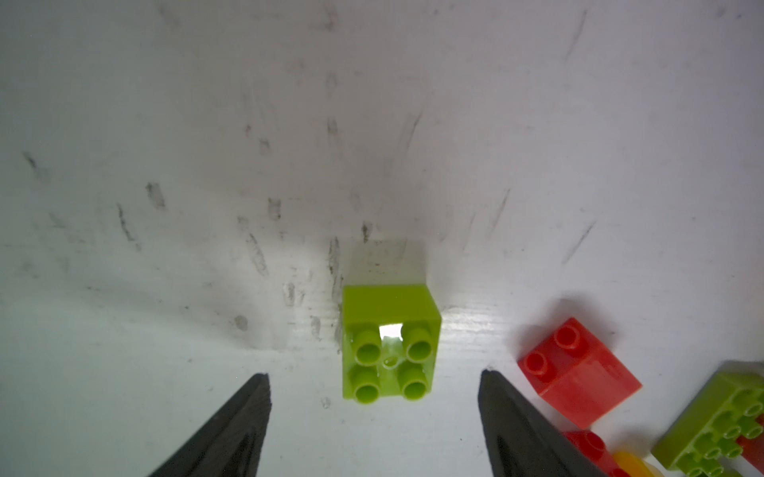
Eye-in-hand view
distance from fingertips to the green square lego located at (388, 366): 1.3 centimetres
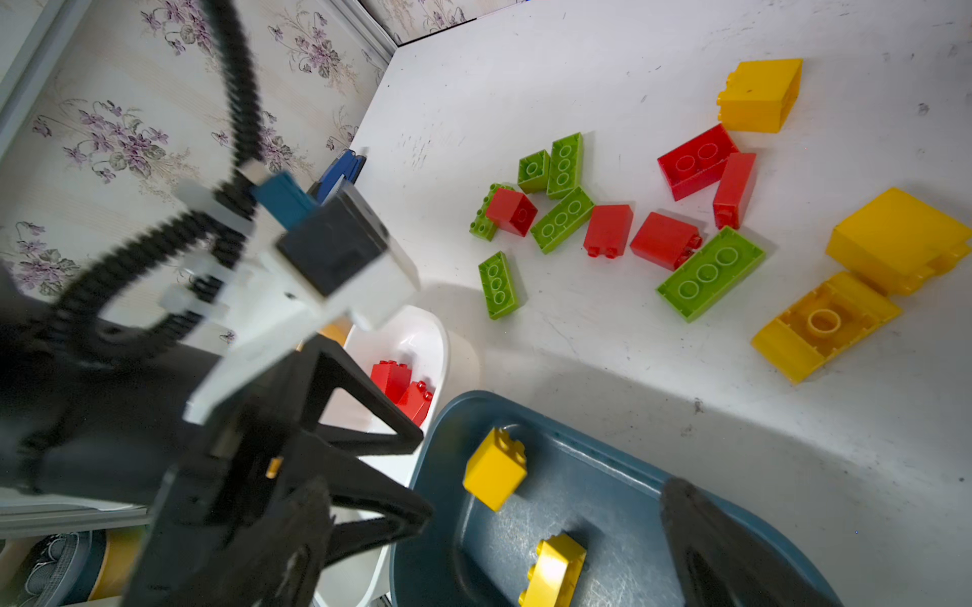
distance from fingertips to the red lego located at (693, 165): 27.4 centimetres
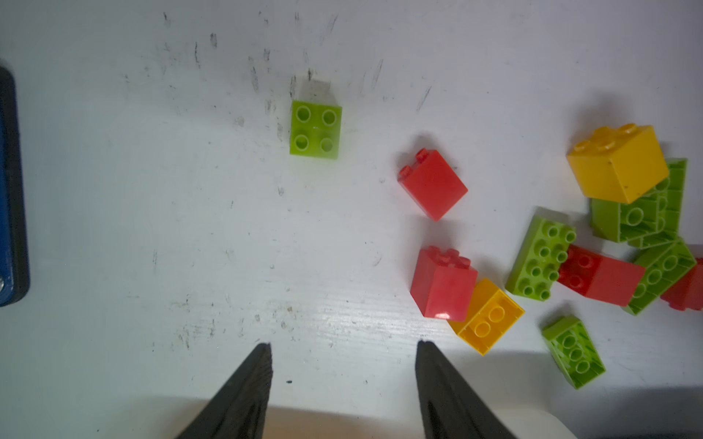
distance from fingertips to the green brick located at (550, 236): 19.0 centimetres
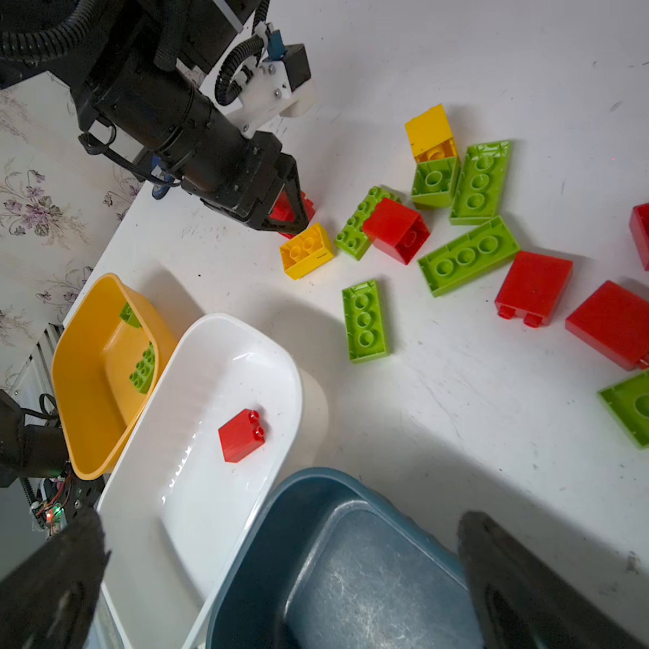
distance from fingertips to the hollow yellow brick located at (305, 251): 29.2 centimetres
